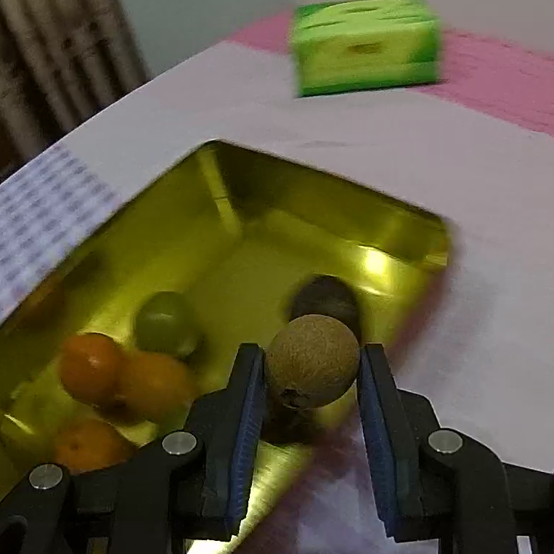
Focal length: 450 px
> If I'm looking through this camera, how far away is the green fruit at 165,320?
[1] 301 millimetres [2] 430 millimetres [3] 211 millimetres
3
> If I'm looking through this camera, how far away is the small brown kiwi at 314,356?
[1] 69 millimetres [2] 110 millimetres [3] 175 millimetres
2
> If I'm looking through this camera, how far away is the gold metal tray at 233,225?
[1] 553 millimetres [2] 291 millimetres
2
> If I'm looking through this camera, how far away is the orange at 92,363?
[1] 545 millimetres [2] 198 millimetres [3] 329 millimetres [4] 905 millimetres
2
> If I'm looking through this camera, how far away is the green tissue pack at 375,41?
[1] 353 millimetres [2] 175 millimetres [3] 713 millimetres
1
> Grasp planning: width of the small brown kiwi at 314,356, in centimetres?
2.4 centimetres
